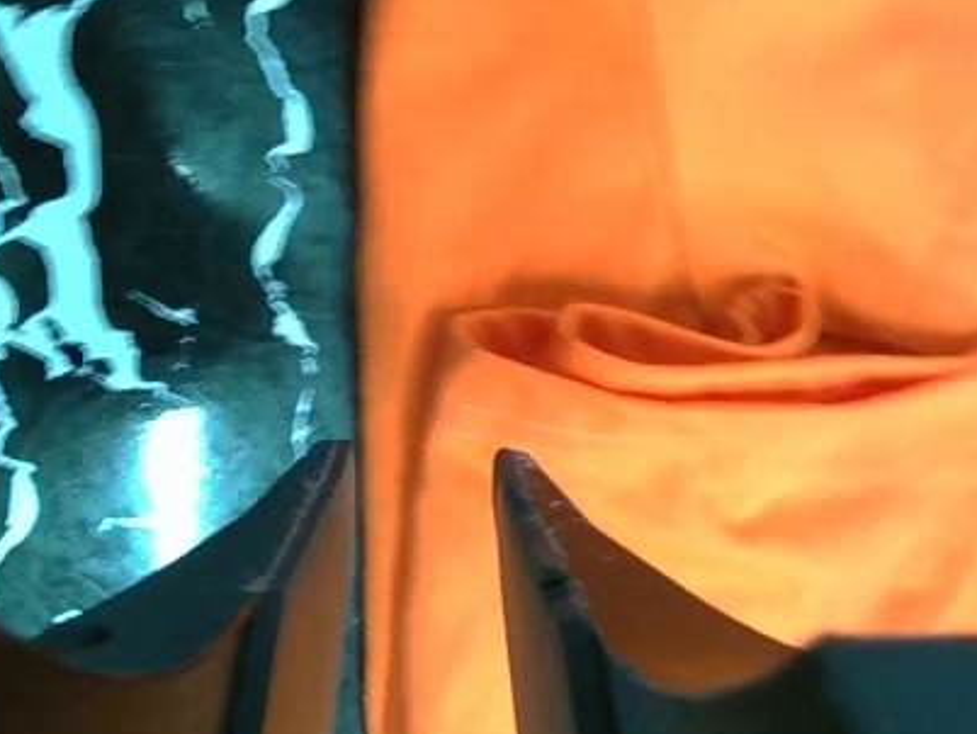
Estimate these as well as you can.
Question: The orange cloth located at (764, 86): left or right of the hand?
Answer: right

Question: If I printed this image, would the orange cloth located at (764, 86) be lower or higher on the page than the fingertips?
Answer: higher

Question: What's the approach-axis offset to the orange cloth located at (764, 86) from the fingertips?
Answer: approx. 0.08 m

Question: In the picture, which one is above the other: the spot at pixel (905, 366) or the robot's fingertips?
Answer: the spot at pixel (905, 366)

